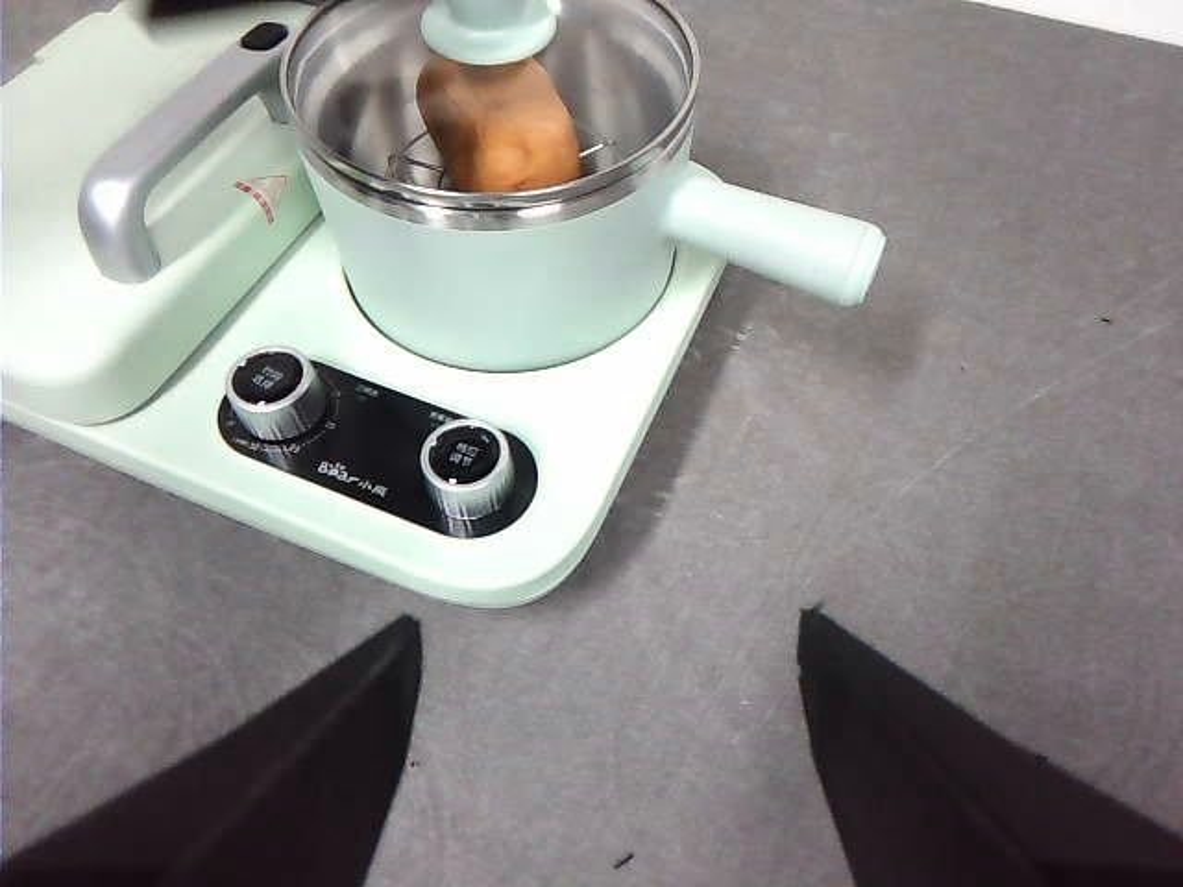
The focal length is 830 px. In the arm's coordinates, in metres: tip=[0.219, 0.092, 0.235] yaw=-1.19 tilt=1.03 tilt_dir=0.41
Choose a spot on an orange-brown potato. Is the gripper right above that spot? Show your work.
Orange-brown potato: at (500, 121)
Where the gripper would land: below the picture
Gap right in the picture ≈ -0.044 m
Gap up in the picture ≈ 0.236 m
Picture right, in the arm's axes = (cos(yaw), sin(yaw)) = (cos(-1.19), sin(-1.19)) = (0.372, -0.928)
Picture up, in the arm's axes = (-sin(yaw), cos(yaw)) = (0.928, 0.372)
Move = gap right · picture right + gap up · picture up = -0.044 · (0.372, -0.928) + 0.236 · (0.928, 0.372) = (0.203, 0.129) m
Goal = tip + move = (0.219, 0.092) + (0.203, 0.129) = (0.422, 0.221) m
Distance to move = √(0.203² + 0.129²) = 0.241 m
Lined up (within 0.02 m)? 0.241 ≥ 0.02, so no
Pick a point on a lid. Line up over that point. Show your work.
Lid: at (618, 60)
Where the gripper would land: below the picture
Gap right in the picture ≈ 0.001 m
Gap up in the picture ≈ 0.295 m
Picture right, in the arm's axes = (cos(yaw), sin(yaw)) = (cos(-1.19), sin(-1.19)) = (0.372, -0.928)
Picture up, in the arm's axes = (-sin(yaw), cos(yaw)) = (0.928, 0.372)
Move = gap right · picture right + gap up · picture up = 0.001 · (0.372, -0.928) + 0.295 · (0.928, 0.372) = (0.274, 0.109) m
Goal = tip + move = (0.219, 0.092) + (0.274, 0.109) = (0.493, 0.201) m
Distance to move = √(0.274² + 0.109²) = 0.295 m
Lined up before the move (within 0.02 m)? 0.295 ≥ 0.02, so no
